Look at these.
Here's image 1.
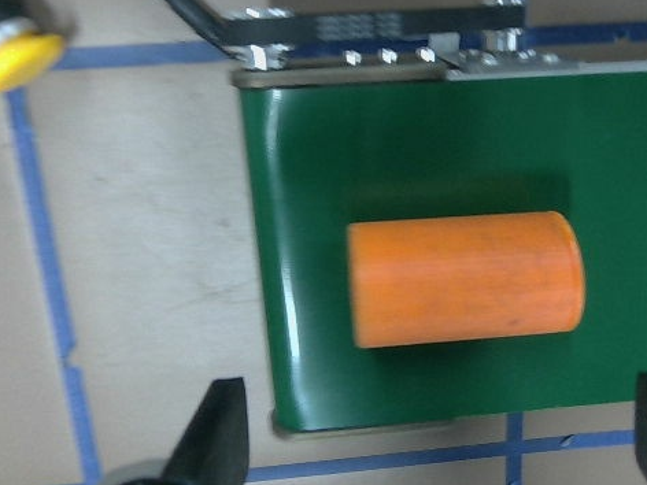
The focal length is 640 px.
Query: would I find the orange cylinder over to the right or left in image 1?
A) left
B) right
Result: B
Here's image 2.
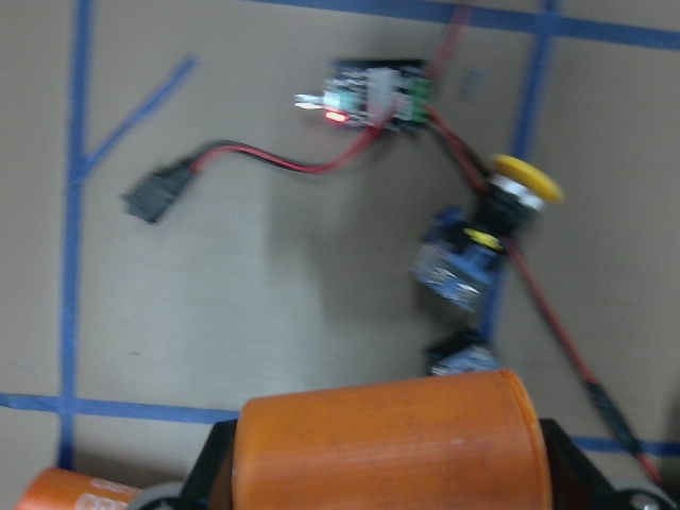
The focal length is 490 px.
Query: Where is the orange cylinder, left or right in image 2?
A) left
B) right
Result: B
